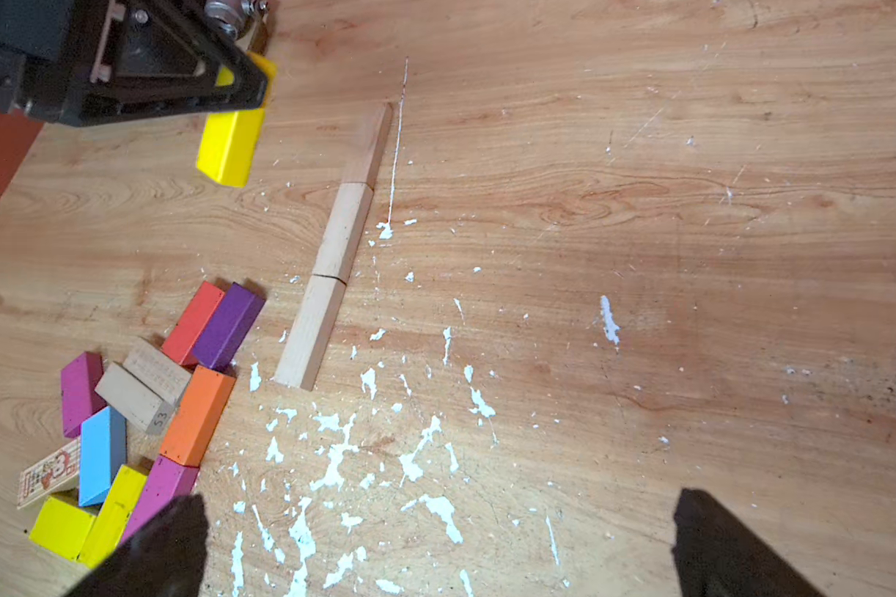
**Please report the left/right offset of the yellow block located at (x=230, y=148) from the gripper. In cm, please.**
left 12.1 cm

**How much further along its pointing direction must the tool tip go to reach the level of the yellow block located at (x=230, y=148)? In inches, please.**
8.0 in

